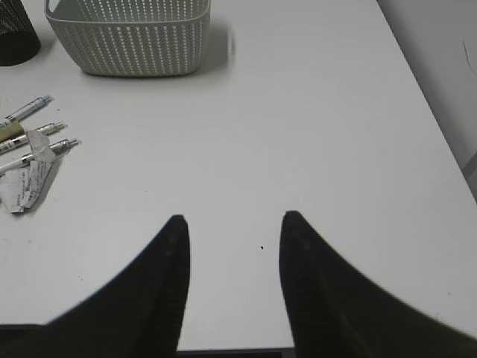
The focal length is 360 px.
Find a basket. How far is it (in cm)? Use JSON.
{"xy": [130, 38], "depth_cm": 45.3}
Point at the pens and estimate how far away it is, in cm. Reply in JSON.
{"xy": [19, 140], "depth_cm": 43.5}
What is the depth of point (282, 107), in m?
0.477
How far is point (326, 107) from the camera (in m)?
0.476
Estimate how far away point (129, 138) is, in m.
0.445
